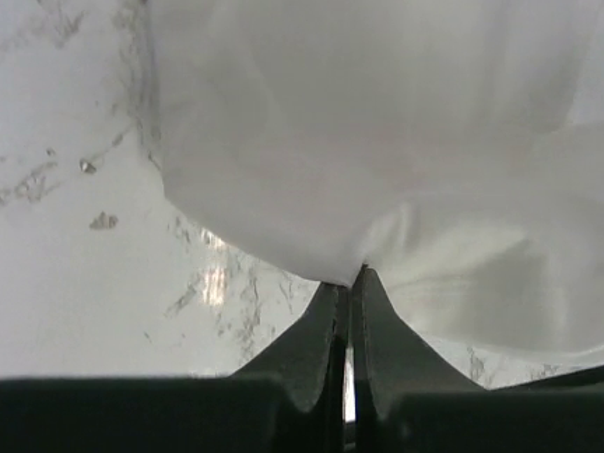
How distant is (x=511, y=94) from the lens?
0.969 feet

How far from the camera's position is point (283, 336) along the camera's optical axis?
9.8cm

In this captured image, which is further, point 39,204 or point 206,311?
point 206,311

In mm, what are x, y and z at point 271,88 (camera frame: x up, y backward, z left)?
(61, -245, 13)

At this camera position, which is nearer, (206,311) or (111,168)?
(111,168)

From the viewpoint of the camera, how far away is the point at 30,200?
0.228 m

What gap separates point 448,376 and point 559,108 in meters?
0.285

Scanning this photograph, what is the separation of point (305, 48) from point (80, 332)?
6.41 inches

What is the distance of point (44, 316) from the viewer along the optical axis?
248 millimetres

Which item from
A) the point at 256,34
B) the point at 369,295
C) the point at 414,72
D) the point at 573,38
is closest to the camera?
the point at 369,295

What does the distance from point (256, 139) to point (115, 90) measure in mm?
62

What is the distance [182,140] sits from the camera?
0.787ft

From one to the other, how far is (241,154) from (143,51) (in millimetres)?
59

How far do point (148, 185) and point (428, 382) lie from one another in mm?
190

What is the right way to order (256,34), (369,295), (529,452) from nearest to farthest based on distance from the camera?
(529,452) < (369,295) < (256,34)

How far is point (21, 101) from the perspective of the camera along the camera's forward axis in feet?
0.698

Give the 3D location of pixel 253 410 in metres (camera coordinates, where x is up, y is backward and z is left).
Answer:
(-0.011, -0.034, 0.003)

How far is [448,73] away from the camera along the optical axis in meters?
0.276

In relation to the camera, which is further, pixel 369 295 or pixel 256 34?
pixel 256 34

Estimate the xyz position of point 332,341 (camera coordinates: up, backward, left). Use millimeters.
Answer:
(-20, -94, -5)

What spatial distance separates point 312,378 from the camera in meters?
0.078

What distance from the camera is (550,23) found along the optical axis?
28.6 centimetres

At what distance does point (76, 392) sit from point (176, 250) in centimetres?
22.8
